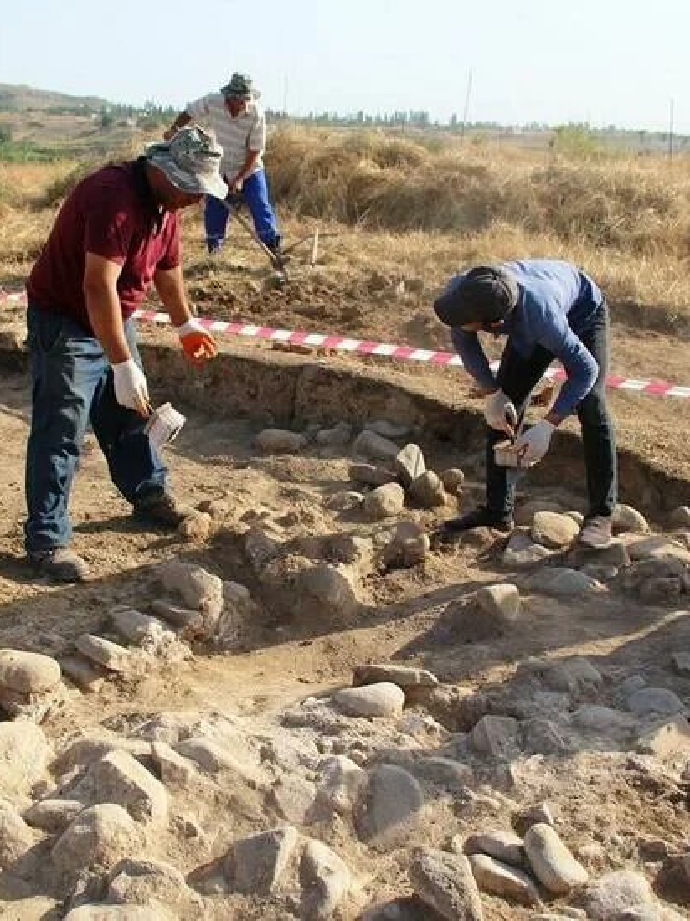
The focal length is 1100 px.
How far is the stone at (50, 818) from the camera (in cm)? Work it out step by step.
Opposite edges: (23, 814), (79, 814)
True span ≈ 13.3 cm
Span in pixels = 79 − 23 = 56 px
Depth = focal length × true span / span in pixels = 1100 × 13.3 / 56 = 261.2 cm
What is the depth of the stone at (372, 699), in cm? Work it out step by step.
Opposite edges: (331, 699), (405, 699)
True span ≈ 21.1 cm
Span in pixels = 405 − 331 = 74 px
Depth = focal length × true span / span in pixels = 1100 × 21.1 / 74 = 313.6 cm
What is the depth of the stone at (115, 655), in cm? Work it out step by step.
Opposite edges: (74, 642), (146, 670)
True span ≈ 24.9 cm
Span in pixels = √((146 − 74)² + (670 − 642)²) = 77 px
Depth = focal length × true span / span in pixels = 1100 × 24.9 / 77 = 355.7 cm
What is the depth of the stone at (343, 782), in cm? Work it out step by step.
Opposite edges: (343, 755), (343, 816)
True span ≈ 15.0 cm
Span in pixels = 816 − 755 = 61 px
Depth = focal length × true span / span in pixels = 1100 × 15.0 / 61 = 270.5 cm
